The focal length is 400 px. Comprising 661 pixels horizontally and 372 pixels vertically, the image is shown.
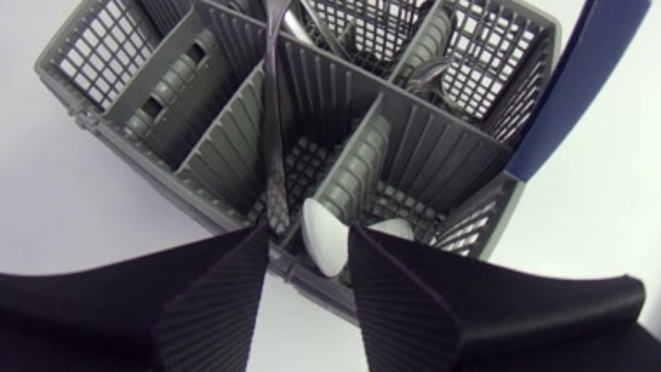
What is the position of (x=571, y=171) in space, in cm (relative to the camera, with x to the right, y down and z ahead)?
(17.5, -0.5, 25.0)

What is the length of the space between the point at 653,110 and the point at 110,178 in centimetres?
45.3

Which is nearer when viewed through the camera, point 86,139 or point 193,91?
point 193,91

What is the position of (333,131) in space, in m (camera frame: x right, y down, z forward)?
(0.001, -0.029, 0.209)

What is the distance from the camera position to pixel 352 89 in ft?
0.534

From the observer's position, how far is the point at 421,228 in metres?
0.226

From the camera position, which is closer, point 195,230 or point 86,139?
point 195,230

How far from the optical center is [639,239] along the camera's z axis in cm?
23.1

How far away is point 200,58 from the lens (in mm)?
192

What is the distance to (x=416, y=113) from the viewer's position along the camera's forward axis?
150 millimetres

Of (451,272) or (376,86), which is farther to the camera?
(376,86)

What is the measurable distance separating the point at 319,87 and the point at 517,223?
0.533ft

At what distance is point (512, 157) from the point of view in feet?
0.405

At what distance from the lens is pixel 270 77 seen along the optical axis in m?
0.164

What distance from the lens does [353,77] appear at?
153 mm

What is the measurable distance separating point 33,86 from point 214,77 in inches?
9.50

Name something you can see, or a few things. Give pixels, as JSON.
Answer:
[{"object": "utensil", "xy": [333, 235]}]

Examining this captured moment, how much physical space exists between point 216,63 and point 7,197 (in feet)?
0.801
